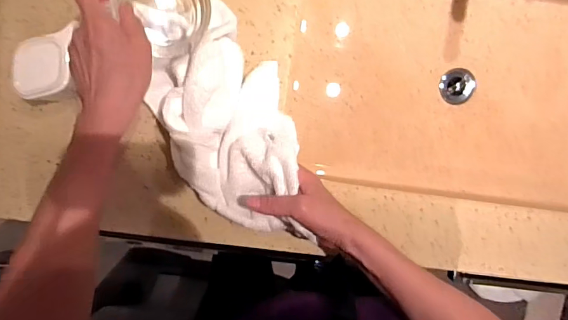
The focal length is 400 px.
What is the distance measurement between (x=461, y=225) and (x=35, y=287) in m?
0.552

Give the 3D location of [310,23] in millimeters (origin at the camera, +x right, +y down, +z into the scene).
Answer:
(44, -226, 678)

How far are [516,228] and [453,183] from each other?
0.135 metres

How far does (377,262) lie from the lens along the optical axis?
457mm

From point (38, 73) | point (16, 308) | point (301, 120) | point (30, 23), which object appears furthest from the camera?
point (301, 120)

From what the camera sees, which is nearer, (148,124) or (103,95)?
(103,95)

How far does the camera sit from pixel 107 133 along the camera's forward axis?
0.383m

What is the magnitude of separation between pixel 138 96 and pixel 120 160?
194 millimetres

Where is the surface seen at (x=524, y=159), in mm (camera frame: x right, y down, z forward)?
(425, -1, 724)

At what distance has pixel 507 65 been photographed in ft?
2.326

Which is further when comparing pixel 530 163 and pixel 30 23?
pixel 530 163

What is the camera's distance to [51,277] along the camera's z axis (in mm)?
329

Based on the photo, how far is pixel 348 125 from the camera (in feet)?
2.291

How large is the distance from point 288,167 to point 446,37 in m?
0.406

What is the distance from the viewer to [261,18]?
0.563 metres

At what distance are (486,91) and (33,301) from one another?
715 mm

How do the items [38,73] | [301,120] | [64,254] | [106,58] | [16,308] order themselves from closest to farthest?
[16,308] < [64,254] < [106,58] < [38,73] < [301,120]

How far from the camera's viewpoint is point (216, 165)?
21.49 inches

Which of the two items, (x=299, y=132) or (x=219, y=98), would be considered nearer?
(x=219, y=98)

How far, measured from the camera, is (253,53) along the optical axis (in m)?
0.568

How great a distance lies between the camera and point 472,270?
624mm

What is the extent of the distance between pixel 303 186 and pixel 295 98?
243mm

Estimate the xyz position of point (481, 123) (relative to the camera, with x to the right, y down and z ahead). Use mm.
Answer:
(344, -64, 714)
